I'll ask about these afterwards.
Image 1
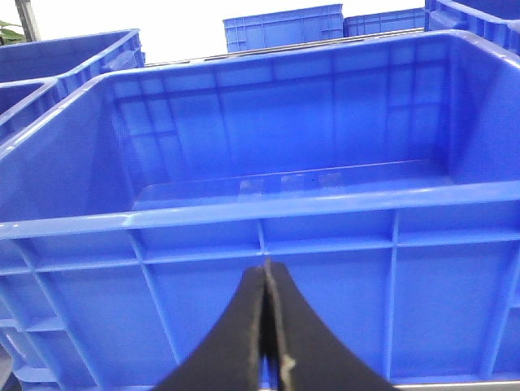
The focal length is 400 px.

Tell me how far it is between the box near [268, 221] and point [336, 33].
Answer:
approx. 124.8 centimeters
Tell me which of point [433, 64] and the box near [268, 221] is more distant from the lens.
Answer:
point [433, 64]
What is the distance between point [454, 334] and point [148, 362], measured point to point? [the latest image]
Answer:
approx. 19.3 centimeters
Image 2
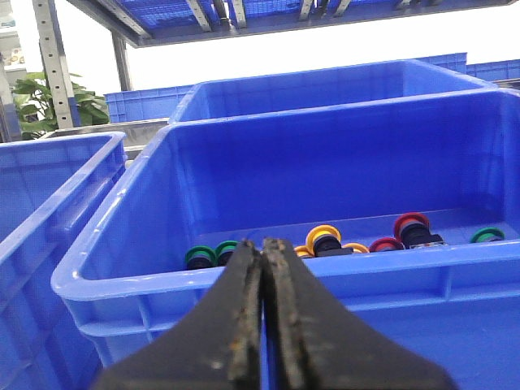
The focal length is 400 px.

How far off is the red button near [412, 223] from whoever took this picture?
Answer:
approx. 42.3 centimeters
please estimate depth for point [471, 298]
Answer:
approx. 21.5 centimeters
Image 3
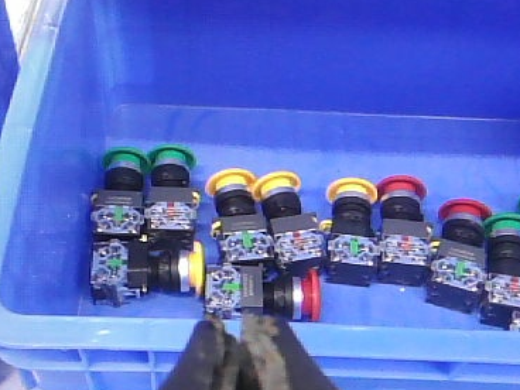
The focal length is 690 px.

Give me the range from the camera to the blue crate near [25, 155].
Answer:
approx. 33.6 centimeters
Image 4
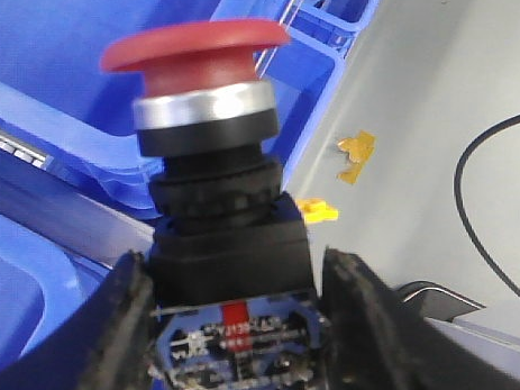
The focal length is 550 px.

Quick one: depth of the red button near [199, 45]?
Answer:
approx. 9.7 centimeters
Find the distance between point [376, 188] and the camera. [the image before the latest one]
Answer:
approx. 52.6 centimeters
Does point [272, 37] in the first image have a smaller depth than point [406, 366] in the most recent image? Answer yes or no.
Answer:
no
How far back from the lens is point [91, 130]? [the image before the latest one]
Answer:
approx. 49.2 centimeters
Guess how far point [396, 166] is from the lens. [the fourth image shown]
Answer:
approx. 116.2 centimeters
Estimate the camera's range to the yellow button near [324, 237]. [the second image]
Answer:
approx. 41.8 centimeters
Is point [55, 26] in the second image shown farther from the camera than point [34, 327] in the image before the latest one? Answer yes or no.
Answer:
yes
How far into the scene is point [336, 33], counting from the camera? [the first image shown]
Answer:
approx. 130.9 centimeters
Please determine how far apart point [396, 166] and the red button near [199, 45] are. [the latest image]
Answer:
approx. 110.5 centimeters
